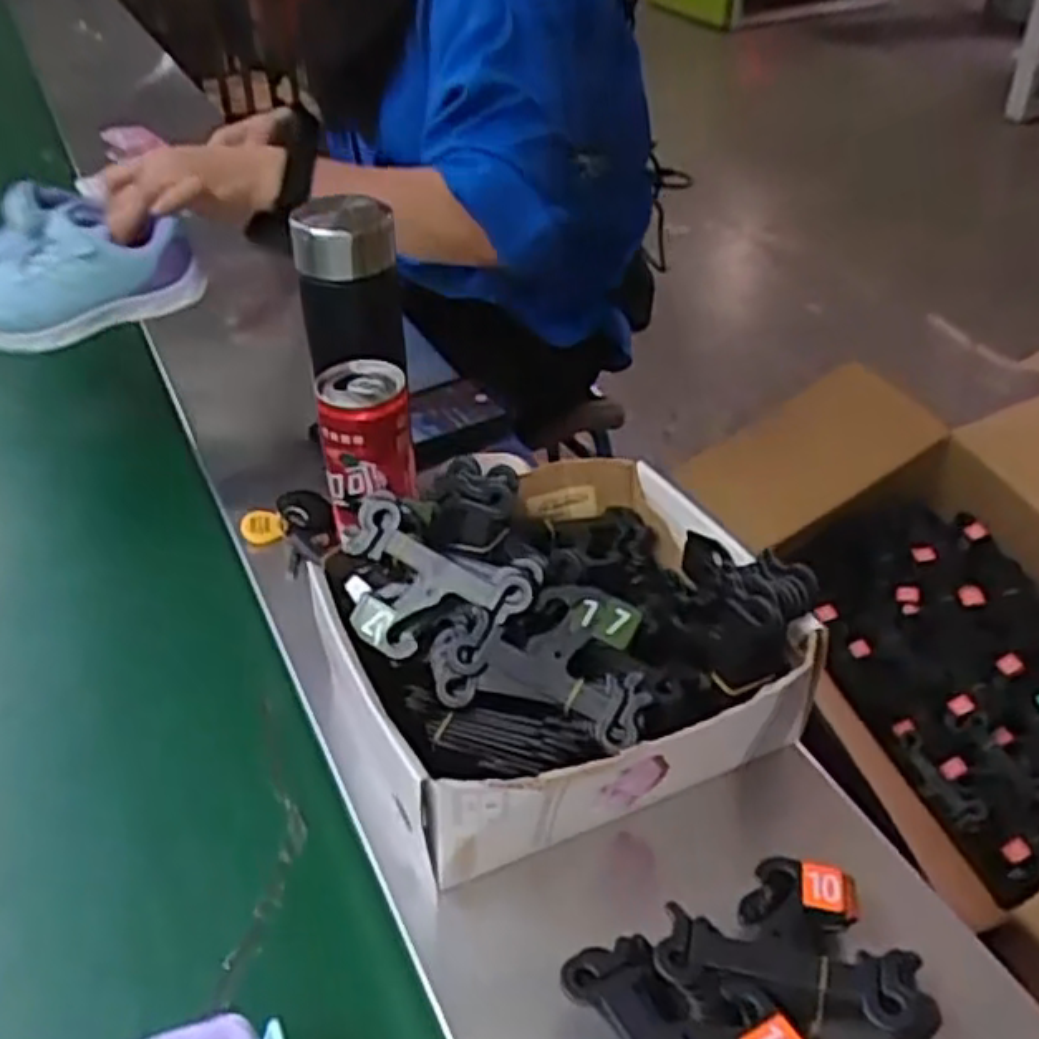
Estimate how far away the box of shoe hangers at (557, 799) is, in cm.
53.7
